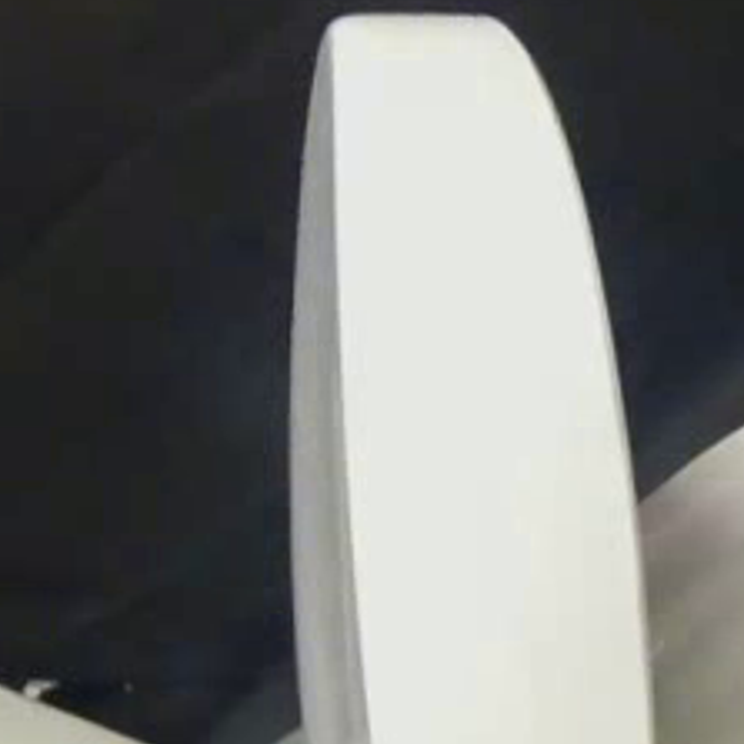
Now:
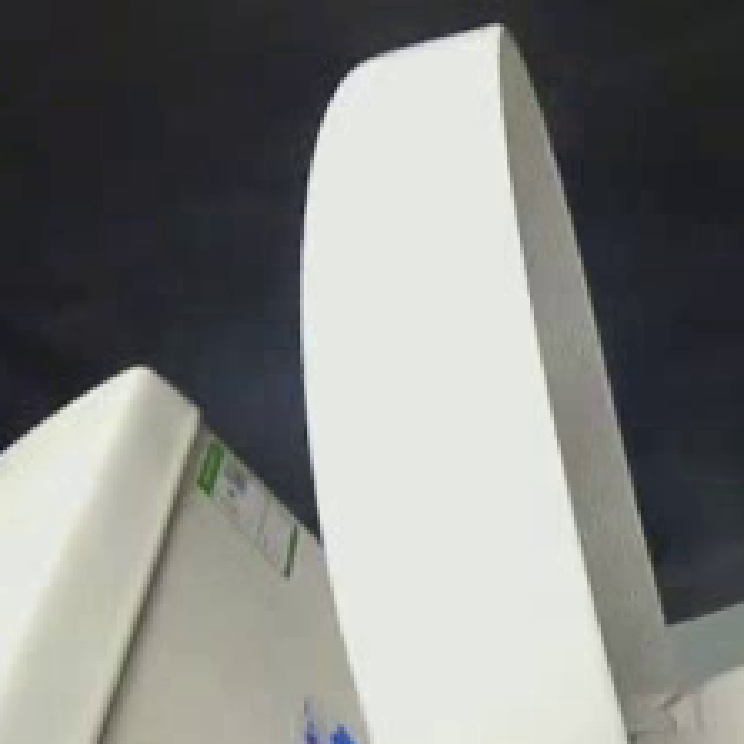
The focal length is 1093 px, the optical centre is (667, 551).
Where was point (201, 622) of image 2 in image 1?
out of view
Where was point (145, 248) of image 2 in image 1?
out of view
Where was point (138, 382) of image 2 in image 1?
out of view
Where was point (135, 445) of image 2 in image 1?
out of view
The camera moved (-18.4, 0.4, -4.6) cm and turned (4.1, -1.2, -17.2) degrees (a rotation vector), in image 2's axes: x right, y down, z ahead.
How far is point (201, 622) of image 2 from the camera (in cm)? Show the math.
In image 1: out of view, so can't triangulate
Depth ≈ 41.2 cm
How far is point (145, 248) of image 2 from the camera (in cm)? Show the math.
In image 1: out of view, so can't triangulate
Depth ≈ 85.6 cm
